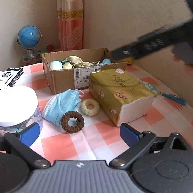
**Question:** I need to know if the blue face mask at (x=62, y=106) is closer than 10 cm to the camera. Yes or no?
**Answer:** no

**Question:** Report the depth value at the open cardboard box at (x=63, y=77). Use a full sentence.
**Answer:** Measured from the camera, the open cardboard box at (x=63, y=77) is 30.7 cm away.

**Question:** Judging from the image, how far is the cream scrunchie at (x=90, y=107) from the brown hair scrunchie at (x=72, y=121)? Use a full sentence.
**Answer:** distance from the cream scrunchie at (x=90, y=107) to the brown hair scrunchie at (x=72, y=121) is roughly 6.1 cm

